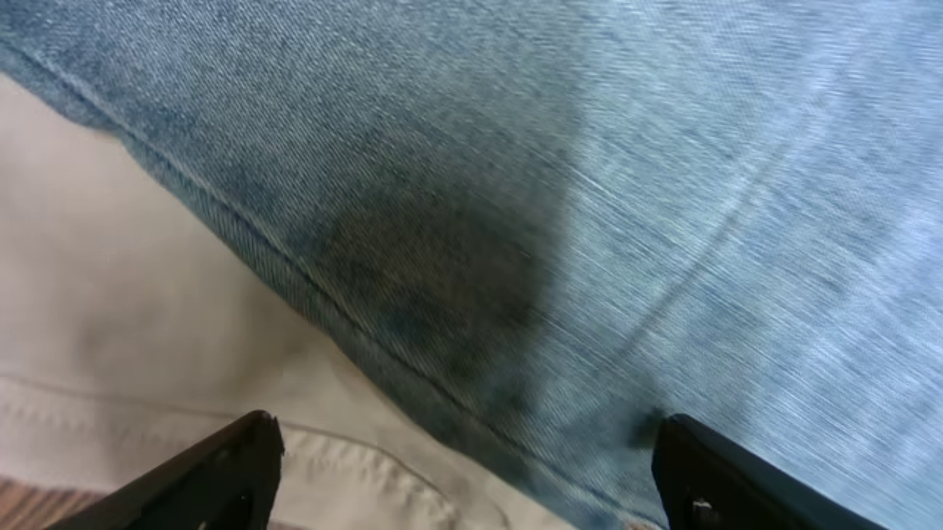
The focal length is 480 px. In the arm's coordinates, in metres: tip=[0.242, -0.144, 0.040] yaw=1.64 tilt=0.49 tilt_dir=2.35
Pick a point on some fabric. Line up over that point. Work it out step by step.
Fabric: pixel (584, 199)
Spot straight below the gripper: (454, 424)
Error right in the image: about 0.021 m
Error up in the image: about 0.047 m
Image right, in the arm's axes = (cos(yaw), sin(yaw)) = (cos(1.64), sin(1.64)) = (-0.069, 0.998)
Image up, in the arm's axes = (-sin(yaw), cos(yaw)) = (-0.998, -0.069)
Move = error right * image right + error up * image up = 0.021 * (-0.069, 0.998) + 0.047 * (-0.998, -0.069) = (-0.048, 0.018) m
Target = tip + move = (0.242, -0.144) + (-0.048, 0.018) = (0.194, -0.126) m
Length of the move = sqrt((-0.048)^2 + 0.018^2) = 0.051 m
Lined up already (within 0.02 m)? 0.051 >= 0.02, so no
